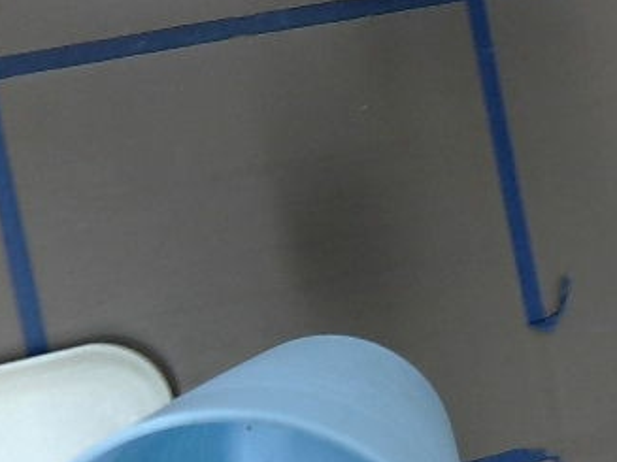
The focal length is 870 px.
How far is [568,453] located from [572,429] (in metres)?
0.013

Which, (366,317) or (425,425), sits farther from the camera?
(366,317)

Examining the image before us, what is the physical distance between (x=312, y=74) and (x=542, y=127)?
120 mm

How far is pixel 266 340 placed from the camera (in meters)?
0.430

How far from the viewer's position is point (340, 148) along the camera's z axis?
1.427 ft

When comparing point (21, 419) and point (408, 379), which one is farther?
point (21, 419)

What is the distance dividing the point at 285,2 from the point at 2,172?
0.508ft

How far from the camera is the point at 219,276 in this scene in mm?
429

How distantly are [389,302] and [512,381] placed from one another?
76 millimetres

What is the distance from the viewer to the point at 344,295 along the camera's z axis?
17.04 inches

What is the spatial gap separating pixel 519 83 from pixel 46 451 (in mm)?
291

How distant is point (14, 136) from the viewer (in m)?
0.426

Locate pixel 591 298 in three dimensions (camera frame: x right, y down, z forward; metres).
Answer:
(0.147, 0.035, 0.441)

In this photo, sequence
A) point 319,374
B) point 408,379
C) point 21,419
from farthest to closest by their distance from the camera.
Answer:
point 21,419, point 408,379, point 319,374

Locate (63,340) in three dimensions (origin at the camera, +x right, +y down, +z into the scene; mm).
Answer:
(-113, 51, 423)

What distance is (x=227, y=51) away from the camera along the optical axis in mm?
433

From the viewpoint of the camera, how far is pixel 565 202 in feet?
1.448

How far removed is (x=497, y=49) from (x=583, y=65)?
47mm

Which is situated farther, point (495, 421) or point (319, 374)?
point (495, 421)

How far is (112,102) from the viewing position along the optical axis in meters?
0.429

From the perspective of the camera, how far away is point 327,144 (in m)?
0.435

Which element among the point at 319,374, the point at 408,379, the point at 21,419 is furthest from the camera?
the point at 21,419

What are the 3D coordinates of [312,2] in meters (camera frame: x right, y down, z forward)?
(0.002, -0.112, 0.436)
